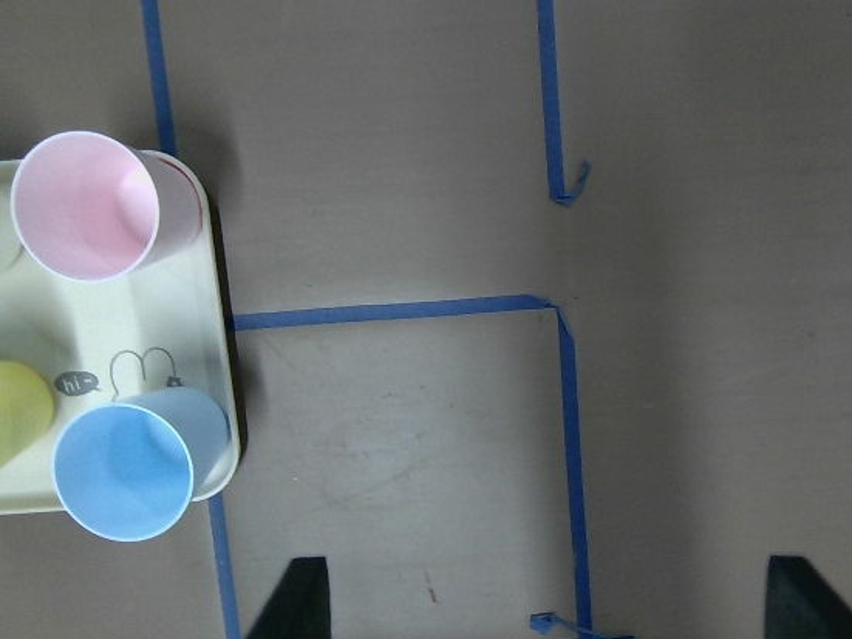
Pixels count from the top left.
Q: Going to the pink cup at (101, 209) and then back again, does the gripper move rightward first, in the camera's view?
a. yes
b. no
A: b.
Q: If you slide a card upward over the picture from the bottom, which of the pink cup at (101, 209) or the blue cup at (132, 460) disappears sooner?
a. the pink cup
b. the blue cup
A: b.
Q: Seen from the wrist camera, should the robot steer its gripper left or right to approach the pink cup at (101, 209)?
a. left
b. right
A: a.
